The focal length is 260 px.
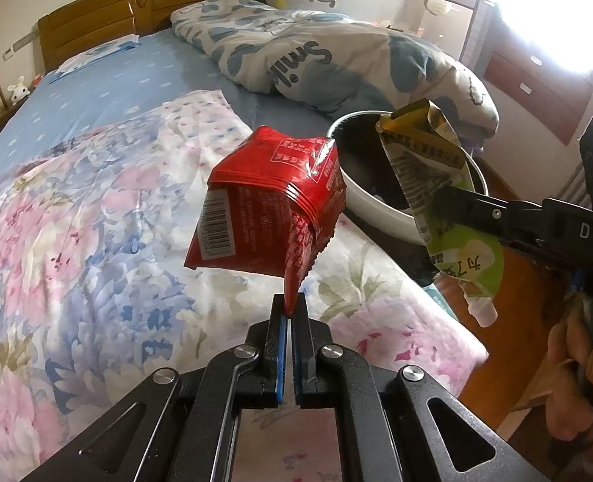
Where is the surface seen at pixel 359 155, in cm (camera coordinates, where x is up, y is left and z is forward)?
(11.9, -8.9, 34.5)

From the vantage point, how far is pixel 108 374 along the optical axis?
129 millimetres

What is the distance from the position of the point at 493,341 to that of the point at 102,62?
2.350 m

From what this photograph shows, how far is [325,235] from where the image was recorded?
121 mm

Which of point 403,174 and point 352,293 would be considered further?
point 352,293

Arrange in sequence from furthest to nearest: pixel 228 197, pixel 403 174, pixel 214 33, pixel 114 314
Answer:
pixel 214 33 > pixel 114 314 > pixel 403 174 > pixel 228 197

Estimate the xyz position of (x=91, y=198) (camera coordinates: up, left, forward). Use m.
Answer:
(0.046, 0.225, 0.220)

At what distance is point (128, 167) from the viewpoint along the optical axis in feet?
0.821

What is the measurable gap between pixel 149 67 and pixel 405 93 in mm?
936

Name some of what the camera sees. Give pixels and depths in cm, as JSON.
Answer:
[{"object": "bed", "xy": [65, 219], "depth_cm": 20.2}, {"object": "red packet", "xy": [267, 210], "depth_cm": 9.7}]

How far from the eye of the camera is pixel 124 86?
621 millimetres

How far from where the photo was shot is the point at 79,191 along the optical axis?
226mm

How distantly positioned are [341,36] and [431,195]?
1.432 feet

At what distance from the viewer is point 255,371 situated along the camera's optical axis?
74 mm

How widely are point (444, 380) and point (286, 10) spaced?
4.618 feet

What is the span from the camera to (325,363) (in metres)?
0.073

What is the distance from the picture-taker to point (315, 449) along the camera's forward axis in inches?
4.63
